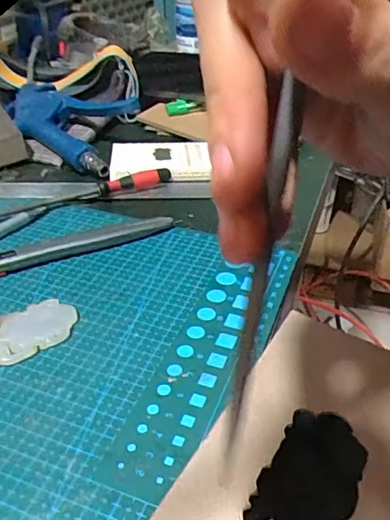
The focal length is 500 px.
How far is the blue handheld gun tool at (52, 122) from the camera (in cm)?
47.1
